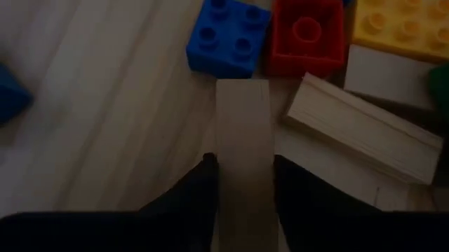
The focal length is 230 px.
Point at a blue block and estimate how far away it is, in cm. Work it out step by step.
Location: (223, 48)
Edge pixels: (193, 29), (260, 49)
Apparent span = √((260 − 193)² + (49 − 29)²) = 70 px
Actual span ≈ 3.0 cm
Distance = focal length × actual span / apparent span = 230 × 3.0 / 70 = 9.9 cm
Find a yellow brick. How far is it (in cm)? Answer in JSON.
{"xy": [401, 26], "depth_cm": 10.2}
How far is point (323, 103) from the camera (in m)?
0.102
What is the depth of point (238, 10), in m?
0.099
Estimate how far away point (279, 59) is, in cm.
9.8
